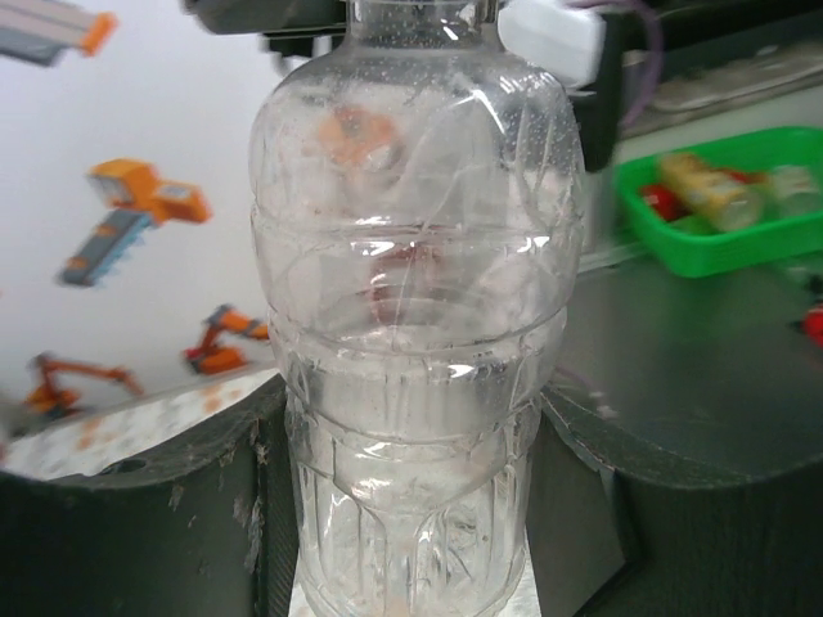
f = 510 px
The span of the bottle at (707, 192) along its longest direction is 7.4 inches.
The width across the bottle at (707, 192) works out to 2.8 inches.
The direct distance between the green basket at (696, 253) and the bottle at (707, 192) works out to 3.8 inches.
